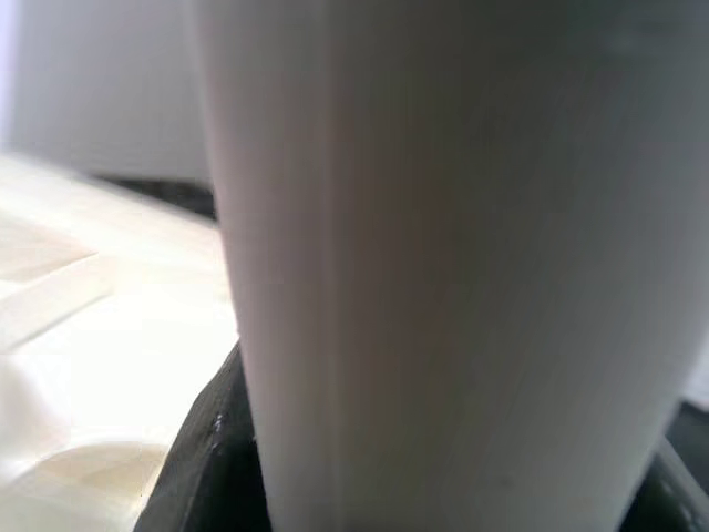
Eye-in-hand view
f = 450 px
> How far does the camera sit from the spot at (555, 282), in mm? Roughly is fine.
Looks like 54 millimetres.
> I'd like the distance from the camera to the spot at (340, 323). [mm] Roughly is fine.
Close to 58 millimetres.
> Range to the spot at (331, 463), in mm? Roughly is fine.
Approximately 67 millimetres.
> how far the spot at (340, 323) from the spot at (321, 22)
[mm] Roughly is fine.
About 35 millimetres, straight-line.
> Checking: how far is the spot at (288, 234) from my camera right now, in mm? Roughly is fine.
I'd say 58 millimetres.
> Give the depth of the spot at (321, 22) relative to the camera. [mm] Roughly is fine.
Close to 47 millimetres.
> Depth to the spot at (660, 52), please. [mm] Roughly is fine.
It's about 45 millimetres away.
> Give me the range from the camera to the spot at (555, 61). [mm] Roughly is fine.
It's roughly 45 millimetres from the lens.
